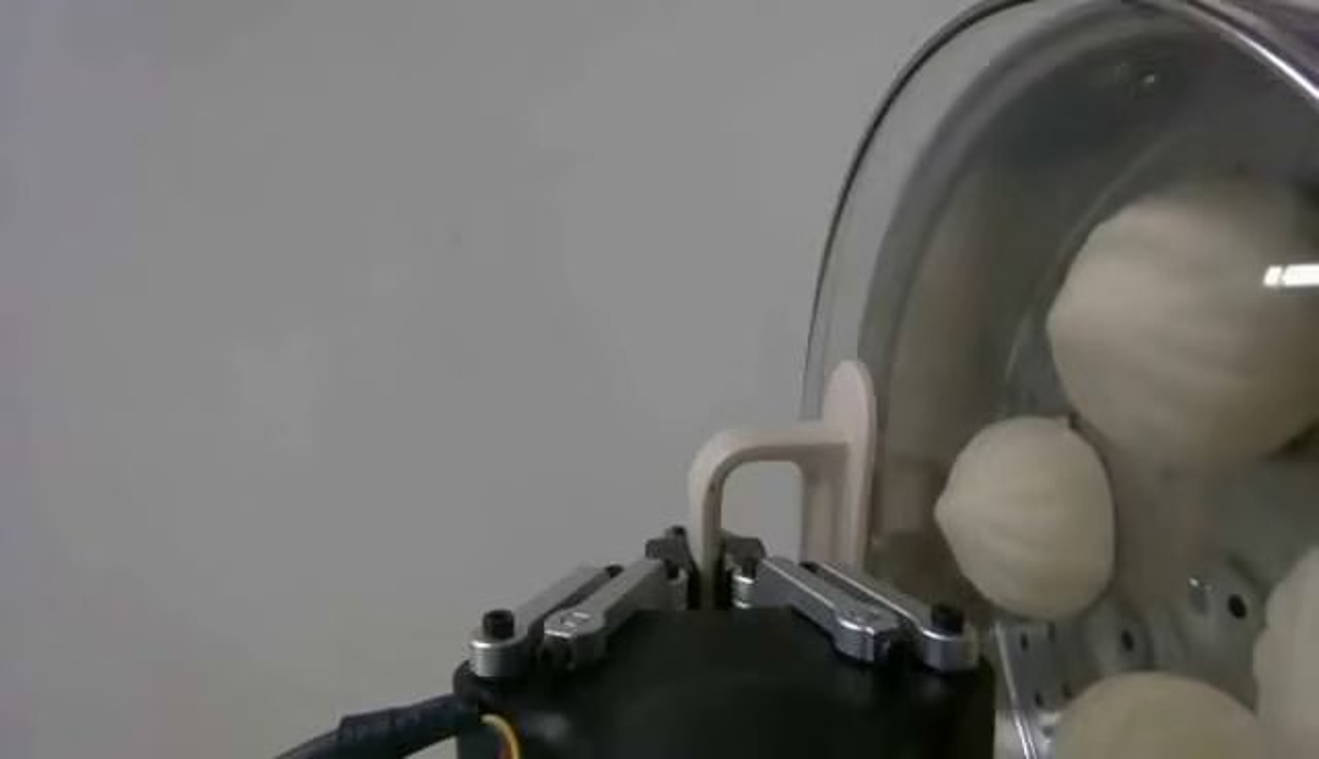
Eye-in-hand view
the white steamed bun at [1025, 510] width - 6.1 centimetres
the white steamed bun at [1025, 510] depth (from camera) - 24.9 centimetres
